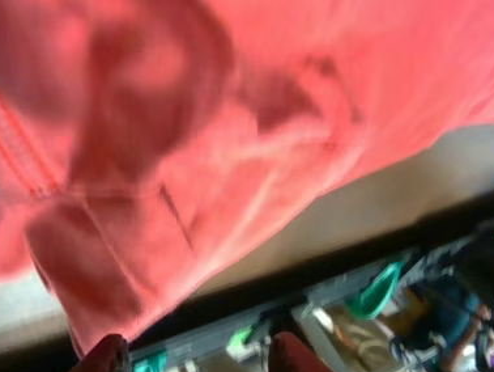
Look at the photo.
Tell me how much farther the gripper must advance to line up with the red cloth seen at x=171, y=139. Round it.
Moving straight along its axis, the tool tip reaches the level of the red cloth seen at x=171, y=139 after 6 centimeters.
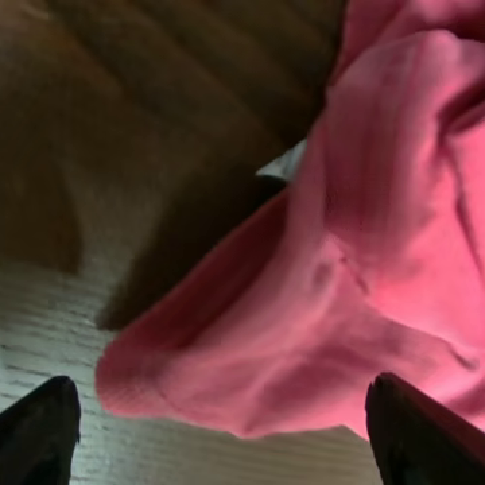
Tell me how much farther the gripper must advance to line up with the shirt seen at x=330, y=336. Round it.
Moving straight along its axis, the tool tip reaches the level of the shirt seen at x=330, y=336 after 4 centimeters.
